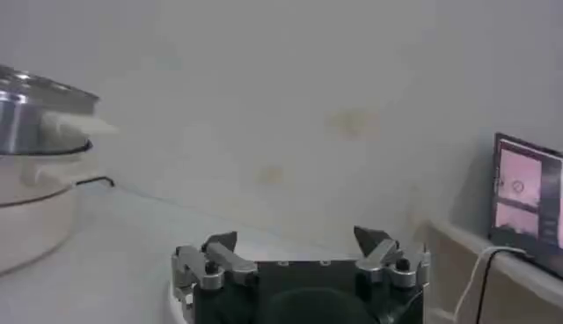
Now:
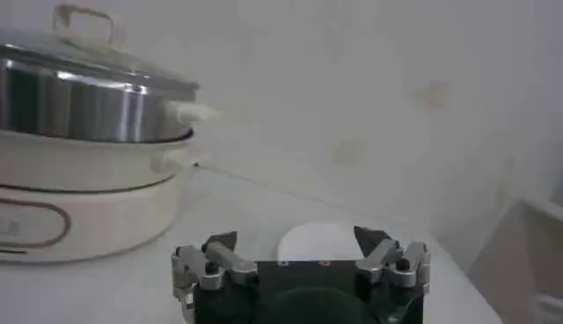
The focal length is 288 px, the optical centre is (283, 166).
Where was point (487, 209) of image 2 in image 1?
[399, 230]
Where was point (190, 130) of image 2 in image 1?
[87, 143]
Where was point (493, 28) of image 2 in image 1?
[397, 68]
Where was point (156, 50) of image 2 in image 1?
[77, 63]
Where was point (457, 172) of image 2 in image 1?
[372, 195]
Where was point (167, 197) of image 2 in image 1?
[55, 215]
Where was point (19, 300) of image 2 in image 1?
out of view
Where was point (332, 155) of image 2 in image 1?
[257, 177]
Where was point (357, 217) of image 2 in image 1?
[279, 238]
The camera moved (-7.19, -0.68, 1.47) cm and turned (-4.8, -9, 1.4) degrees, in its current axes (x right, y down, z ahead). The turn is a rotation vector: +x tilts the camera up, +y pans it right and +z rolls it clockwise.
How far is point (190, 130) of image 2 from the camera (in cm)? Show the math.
Match in image 1: (87, 143)
Lens distortion: small
With the camera's turn undone = (87, 143) rotated by (4.8, 9, -1.4) degrees = (145, 125)
Disparity in x = 145 − 190 = -45 px
Pixels from centre = 145 − 283 = -138 px
Depth = (focal length × move right − pixels from centre × move ahead) ÷ disparity = (288 × (-7.19) − (-138) × 1.47) ÷ (-45) = (-2070.72 − (-202.86)) ÷ (-45) = -1867.86 ÷ (-45) = 41.5 cm
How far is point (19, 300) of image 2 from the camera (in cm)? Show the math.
Match in image 1: out of view, so can't triangulate
Estimated depth ≈ 27.1 cm
